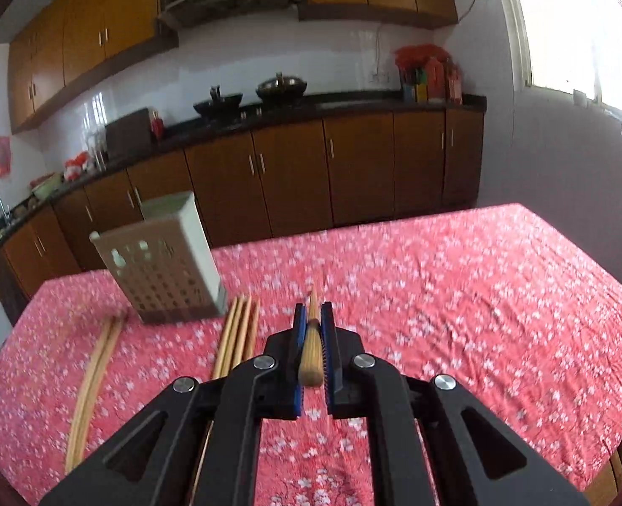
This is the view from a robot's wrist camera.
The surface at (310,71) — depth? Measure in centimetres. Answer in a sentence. From the lens, the surface at (310,71) is about 151.1 cm away.
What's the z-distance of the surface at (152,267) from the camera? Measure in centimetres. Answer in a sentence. The surface at (152,267) lies at roughly 24.6 cm from the camera.
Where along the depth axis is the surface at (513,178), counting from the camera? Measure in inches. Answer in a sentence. From the viewpoint of this photo, the surface at (513,178) is 48.6 in away.
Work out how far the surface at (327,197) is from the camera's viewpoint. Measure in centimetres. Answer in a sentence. The surface at (327,197) is at a depth of 147.0 cm.
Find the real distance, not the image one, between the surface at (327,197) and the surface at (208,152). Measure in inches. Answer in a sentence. The vector from the surface at (327,197) to the surface at (208,152) has a length of 27.8 in.
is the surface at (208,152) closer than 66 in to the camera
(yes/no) yes
